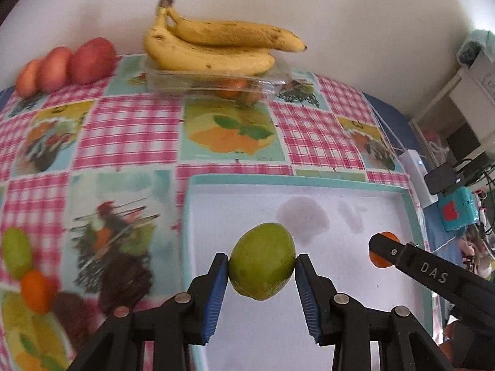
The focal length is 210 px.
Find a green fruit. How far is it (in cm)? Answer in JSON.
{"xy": [262, 261], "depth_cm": 10.2}
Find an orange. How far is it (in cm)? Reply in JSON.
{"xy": [378, 261], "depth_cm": 15.6}
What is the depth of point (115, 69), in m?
0.220
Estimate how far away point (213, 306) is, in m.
0.078
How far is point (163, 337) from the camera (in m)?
0.052
